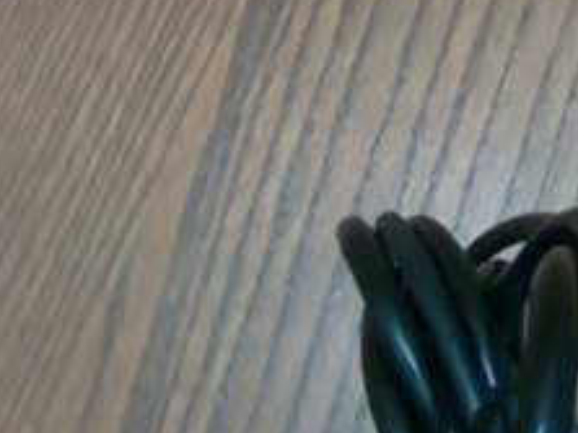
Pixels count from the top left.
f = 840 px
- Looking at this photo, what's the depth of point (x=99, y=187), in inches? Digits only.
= 9.5
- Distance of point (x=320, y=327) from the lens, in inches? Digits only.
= 8.1
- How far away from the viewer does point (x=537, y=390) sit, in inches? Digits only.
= 3.2
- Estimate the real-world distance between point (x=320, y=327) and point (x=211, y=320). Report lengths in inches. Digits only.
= 1.1
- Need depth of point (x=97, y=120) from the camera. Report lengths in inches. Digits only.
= 9.8
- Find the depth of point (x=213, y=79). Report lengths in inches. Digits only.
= 9.3
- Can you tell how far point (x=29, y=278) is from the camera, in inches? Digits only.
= 9.5
